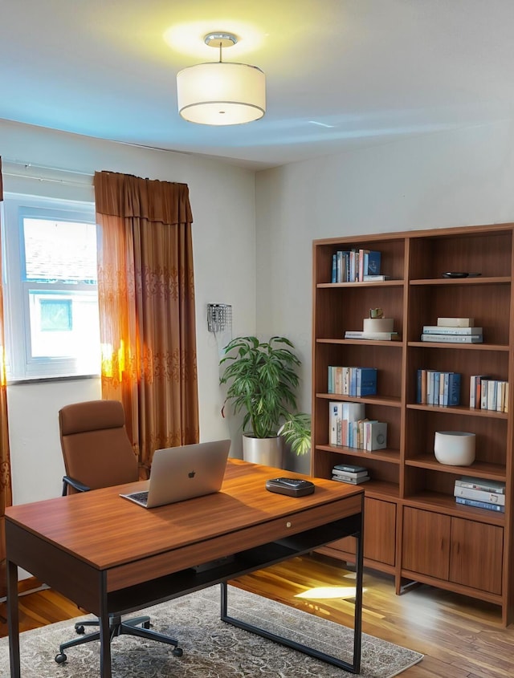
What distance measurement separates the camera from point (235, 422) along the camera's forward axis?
209 inches

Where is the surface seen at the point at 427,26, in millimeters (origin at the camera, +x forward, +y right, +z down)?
(2561, 659, -1207)

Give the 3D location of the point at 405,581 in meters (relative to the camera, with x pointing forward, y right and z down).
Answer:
(4.11, 0.92, 1.50)

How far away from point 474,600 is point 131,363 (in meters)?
2.58

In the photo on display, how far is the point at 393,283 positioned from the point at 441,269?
358 mm

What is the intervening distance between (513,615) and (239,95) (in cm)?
304

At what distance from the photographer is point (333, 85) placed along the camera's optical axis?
326cm

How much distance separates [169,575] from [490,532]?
197 centimetres

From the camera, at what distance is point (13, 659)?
2566 millimetres

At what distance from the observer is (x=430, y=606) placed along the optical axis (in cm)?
378

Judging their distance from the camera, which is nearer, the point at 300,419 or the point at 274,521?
the point at 274,521

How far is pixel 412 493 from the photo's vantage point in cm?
410

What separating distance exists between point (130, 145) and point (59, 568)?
3.09 m

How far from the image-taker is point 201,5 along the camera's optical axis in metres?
2.39

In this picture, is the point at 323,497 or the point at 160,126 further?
the point at 160,126

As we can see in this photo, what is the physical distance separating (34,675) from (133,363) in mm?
1993

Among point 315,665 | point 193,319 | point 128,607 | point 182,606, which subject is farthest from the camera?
point 193,319

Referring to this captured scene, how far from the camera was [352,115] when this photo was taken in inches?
149

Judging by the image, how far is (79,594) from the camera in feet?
7.22

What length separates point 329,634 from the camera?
342 centimetres

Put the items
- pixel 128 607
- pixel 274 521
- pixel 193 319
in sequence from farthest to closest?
pixel 193 319 → pixel 274 521 → pixel 128 607

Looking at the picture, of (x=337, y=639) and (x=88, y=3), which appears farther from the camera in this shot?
(x=337, y=639)

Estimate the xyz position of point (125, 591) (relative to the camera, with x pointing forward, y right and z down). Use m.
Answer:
(2.32, -0.46, 0.89)
